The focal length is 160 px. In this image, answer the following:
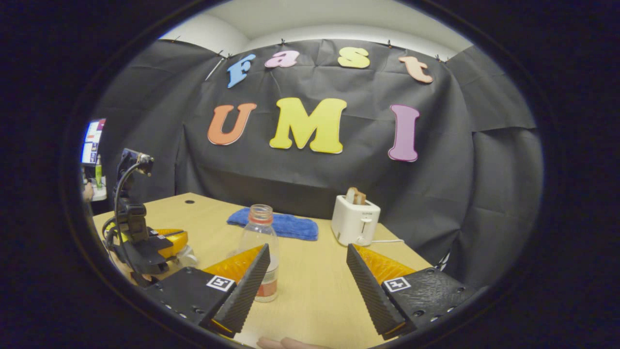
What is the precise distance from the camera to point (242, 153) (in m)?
0.81

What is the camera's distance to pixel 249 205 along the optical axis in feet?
2.68

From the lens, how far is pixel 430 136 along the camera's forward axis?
1.767 ft

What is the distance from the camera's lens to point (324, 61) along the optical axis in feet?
2.31

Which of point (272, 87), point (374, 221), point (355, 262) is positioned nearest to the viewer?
point (355, 262)

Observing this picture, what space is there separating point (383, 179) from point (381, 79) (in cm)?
62.3

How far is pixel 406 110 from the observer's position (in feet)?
1.82

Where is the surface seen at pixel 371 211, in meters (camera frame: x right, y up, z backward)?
(0.188, -0.118, -0.454)

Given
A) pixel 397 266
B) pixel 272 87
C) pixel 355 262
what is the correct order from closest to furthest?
pixel 397 266 → pixel 355 262 → pixel 272 87

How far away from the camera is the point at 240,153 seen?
2.666 feet

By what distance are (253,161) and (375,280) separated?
0.82 meters

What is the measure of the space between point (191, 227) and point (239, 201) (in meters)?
0.43

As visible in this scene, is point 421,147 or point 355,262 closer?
point 355,262

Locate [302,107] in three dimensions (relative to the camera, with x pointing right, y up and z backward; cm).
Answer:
(-4.7, 41.1, -72.4)

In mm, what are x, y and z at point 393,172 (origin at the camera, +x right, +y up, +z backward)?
(361, 27, -622)

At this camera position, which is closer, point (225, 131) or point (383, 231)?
point (383, 231)

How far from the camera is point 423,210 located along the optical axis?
0.58m

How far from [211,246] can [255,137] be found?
0.67 meters

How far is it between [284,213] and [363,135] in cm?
57.6

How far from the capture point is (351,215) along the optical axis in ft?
1.52

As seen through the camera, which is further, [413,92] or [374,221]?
[413,92]

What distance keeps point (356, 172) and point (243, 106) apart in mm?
823

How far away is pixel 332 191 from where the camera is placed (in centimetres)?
70.5
